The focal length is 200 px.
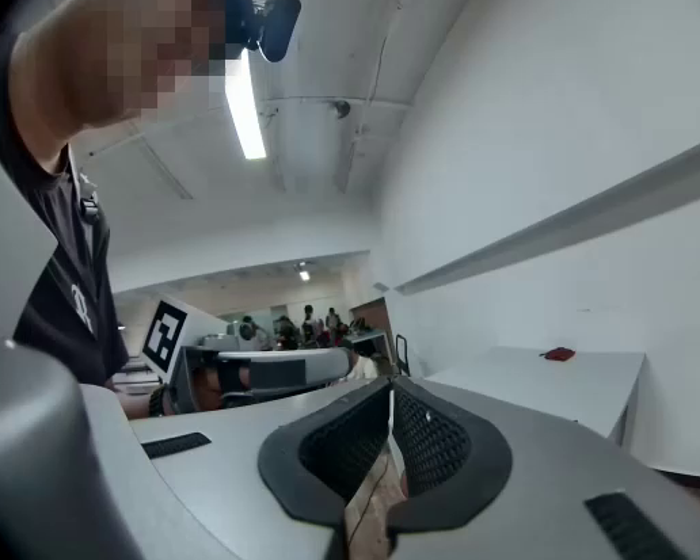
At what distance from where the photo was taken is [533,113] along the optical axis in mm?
468

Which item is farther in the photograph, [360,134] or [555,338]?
[360,134]

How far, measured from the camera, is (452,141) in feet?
3.237

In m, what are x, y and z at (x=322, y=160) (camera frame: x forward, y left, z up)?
(2.109, 0.341, 1.319)

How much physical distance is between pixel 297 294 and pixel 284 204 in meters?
2.489

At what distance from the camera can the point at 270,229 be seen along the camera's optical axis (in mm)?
2343

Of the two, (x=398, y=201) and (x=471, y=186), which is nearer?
(x=471, y=186)

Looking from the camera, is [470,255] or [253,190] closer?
[470,255]

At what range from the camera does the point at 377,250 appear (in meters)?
2.472

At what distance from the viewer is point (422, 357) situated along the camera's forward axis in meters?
2.106

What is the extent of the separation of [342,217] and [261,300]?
2.957 m

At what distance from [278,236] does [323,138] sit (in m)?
1.165

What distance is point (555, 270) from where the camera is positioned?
2.106ft

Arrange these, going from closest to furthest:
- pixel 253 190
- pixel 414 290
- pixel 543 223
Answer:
pixel 543 223 < pixel 414 290 < pixel 253 190

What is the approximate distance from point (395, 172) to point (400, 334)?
1.885 meters

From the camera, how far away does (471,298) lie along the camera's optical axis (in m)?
1.249

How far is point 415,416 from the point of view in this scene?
3.02 inches

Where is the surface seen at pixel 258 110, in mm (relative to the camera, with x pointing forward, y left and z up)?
(1125, 661, 1129)

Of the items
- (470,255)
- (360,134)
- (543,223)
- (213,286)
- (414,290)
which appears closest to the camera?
(543,223)

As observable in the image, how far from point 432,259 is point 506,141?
95.2 centimetres

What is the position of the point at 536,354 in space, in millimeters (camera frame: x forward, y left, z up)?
(744, -926, -390)

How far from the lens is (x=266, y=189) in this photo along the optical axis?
2.418m

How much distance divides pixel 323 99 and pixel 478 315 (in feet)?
6.380
